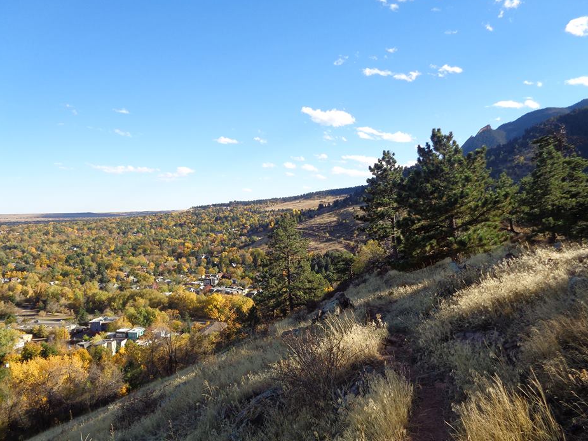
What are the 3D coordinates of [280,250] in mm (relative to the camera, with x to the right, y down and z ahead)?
(-1488, 3263, 31815)

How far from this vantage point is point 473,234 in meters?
14.8

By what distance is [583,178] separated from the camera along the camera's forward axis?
22.4m

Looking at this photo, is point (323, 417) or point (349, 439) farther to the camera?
point (323, 417)

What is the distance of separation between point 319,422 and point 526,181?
98.0 ft

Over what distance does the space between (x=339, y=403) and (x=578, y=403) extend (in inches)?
90.3

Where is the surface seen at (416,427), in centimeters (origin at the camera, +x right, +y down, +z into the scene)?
(129, 219, 313)

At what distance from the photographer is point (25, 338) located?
59749 mm

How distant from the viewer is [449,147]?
20383 mm

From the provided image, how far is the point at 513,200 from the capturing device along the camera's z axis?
17894 millimetres

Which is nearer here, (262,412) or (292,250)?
(262,412)

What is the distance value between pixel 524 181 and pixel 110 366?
157ft

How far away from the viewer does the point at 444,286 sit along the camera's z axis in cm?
769

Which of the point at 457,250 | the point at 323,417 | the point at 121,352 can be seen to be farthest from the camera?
the point at 121,352

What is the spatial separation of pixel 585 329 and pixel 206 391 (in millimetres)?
6398

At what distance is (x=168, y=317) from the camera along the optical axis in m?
77.5

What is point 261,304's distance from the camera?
31750mm

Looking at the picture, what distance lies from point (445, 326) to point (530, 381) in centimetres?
230

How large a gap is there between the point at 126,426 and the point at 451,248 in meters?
16.2

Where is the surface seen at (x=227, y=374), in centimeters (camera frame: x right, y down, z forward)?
(-155, 363, 698)

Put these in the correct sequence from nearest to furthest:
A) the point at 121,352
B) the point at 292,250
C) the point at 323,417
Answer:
the point at 323,417, the point at 292,250, the point at 121,352

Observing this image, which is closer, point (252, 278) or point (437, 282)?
point (437, 282)

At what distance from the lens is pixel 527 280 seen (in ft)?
17.1
